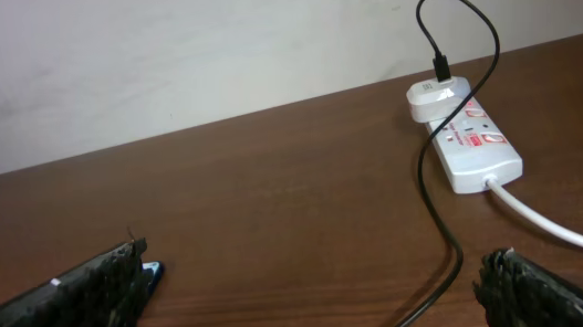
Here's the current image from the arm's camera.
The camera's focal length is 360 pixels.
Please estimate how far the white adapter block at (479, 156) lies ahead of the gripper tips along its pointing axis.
23.0 centimeters forward.
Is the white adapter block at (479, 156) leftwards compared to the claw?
no
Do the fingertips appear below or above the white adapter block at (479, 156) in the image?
Below.
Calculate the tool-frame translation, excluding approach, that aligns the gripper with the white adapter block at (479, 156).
15.2 centimeters right and 9.1 centimeters down.
